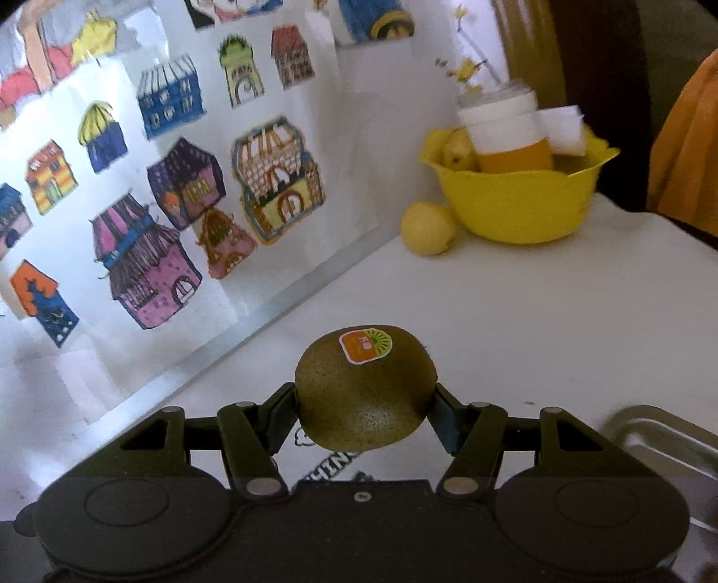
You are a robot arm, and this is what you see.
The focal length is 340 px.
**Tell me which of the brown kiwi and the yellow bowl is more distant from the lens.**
the yellow bowl

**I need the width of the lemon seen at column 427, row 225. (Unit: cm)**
5.7cm

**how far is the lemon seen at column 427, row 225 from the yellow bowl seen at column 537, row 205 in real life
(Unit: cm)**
11.2cm

